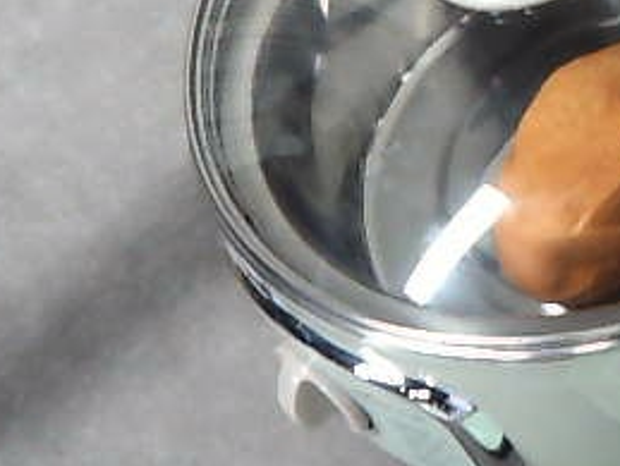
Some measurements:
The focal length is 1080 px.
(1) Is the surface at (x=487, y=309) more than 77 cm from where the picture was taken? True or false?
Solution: false
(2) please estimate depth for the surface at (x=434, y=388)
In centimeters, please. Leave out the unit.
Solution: 29
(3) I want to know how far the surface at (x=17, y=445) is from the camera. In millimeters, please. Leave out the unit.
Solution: 494
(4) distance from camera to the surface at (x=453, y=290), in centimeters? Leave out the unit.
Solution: 38
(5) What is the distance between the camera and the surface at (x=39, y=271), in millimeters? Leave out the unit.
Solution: 545
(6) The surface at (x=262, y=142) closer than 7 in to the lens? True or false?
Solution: false
